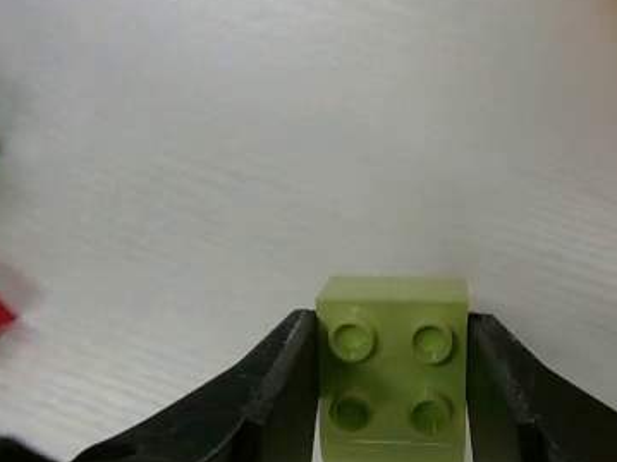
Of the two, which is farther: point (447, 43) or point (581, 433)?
point (447, 43)

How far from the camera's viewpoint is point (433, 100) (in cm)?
18.6

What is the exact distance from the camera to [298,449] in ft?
0.385

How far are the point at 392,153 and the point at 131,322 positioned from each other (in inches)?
3.56

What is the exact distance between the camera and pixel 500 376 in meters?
0.101

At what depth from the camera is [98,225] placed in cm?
20.3

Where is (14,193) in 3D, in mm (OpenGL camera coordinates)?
(-83, 11, -205)

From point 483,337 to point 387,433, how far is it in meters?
0.035

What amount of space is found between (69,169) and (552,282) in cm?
14.2

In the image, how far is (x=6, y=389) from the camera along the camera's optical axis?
21.2 centimetres

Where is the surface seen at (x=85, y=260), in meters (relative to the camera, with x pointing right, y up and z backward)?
(-0.064, -0.008, -0.204)

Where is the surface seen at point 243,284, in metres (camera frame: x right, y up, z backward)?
(-0.018, -0.015, -0.199)

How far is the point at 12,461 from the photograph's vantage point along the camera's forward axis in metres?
0.041

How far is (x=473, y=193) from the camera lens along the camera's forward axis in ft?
0.615

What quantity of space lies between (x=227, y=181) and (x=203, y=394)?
10.3 centimetres

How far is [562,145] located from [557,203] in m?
0.016

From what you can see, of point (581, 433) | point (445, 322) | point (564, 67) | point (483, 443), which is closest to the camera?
point (581, 433)

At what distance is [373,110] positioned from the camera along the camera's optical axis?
0.618 feet

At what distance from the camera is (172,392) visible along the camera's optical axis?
20.6 cm

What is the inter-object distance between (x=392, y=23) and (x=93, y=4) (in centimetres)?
8.3

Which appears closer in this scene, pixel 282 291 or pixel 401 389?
pixel 401 389

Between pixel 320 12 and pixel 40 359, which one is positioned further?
pixel 40 359

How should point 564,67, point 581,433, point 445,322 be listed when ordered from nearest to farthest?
point 581,433
point 445,322
point 564,67
